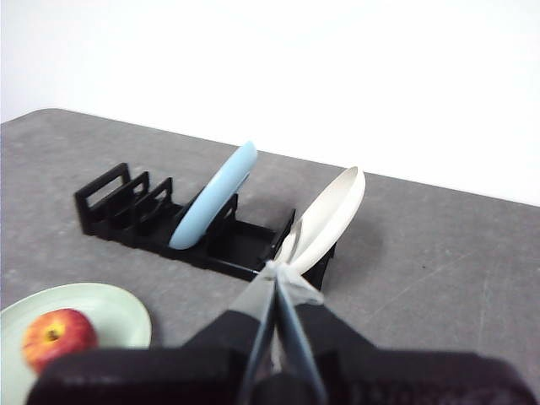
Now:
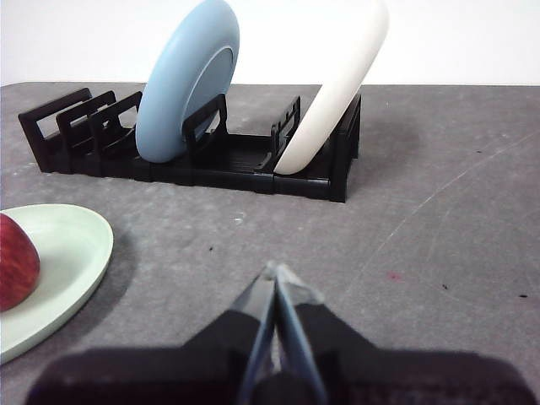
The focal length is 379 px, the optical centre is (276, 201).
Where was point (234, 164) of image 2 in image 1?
[238, 250]
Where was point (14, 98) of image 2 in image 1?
[49, 131]
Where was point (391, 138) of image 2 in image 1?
[361, 240]
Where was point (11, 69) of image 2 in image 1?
[42, 96]
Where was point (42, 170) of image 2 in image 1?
[84, 233]
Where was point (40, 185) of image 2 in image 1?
[83, 249]
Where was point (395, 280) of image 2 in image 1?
hidden
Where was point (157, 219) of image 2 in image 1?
[177, 301]
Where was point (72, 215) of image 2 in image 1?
[117, 296]
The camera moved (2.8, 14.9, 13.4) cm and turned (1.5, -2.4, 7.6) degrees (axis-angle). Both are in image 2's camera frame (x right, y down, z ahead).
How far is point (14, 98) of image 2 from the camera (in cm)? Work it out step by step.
Match in image 1: (49, 131)
Lens distortion: small
Without the rotation = (49, 131) rotated by (-1.5, 2.4, -7.6) degrees = (64, 171)
Disparity in y = 171 - 98 = 73 px
Pixels from centre = 171 - 201 = -30 px
Depth = (focal length × move down - pixels from centre × move ahead) / disparity = (379 × 14.9 - (-30) × 13.4) / 73 = (5647.1 - (-402)) / 73 = 6049.1 / 73 = 82.9 cm
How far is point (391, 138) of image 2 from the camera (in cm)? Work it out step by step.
Match in image 1: (361, 240)
Lens distortion: small
Without the rotation = (361, 240) rotated by (-1.5, 2.4, -7.6) degrees = (383, 238)
Disparity in y = 238 - 138 = 100 px
Pixels from centre = 238 - 201 = 37 px
Depth = (focal length × move down - pixels from centre × move ahead) / disparity = (379 × 14.9 - 37 × 13.4) / 100 = (5647.1 - 495.8) / 100 = 5151.3 / 100 = 51.5 cm
